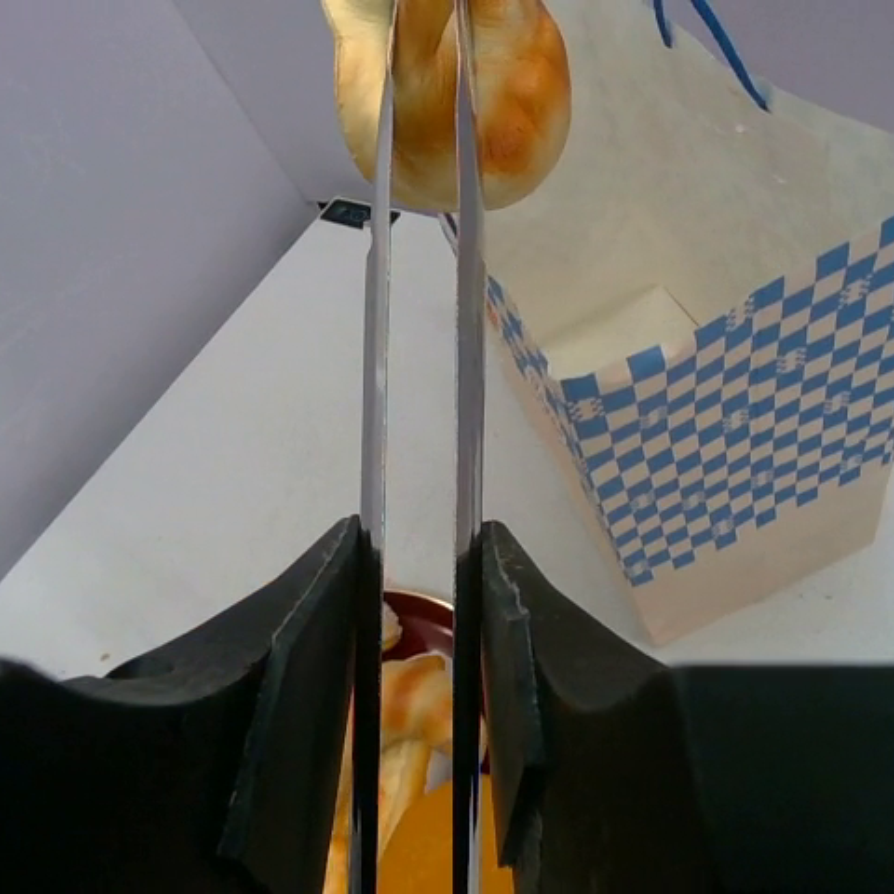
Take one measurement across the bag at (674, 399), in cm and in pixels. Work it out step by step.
Real size ~ 23.5 cm
Endpoints: (625, 583), (760, 83)
Size in pixels = sqrt((760 - 625)**2 + (583 - 83)**2) = 518 px
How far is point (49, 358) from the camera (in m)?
0.728
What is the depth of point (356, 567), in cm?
13.4
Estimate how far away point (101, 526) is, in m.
0.710
